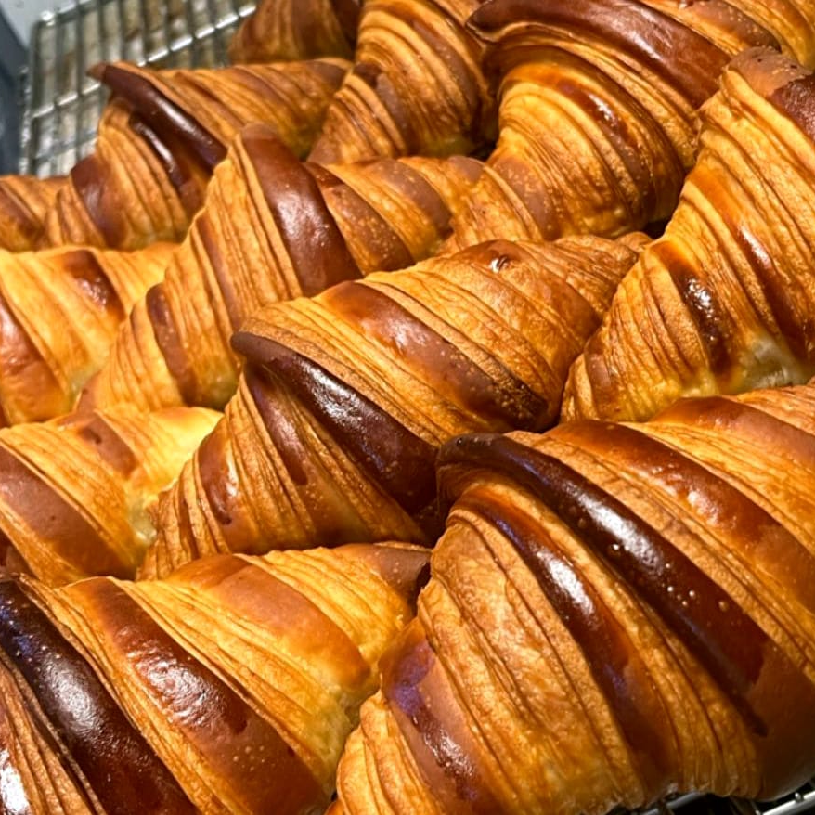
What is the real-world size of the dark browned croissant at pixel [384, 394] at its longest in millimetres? 135mm.
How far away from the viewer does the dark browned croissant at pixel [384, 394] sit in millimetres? 336mm.
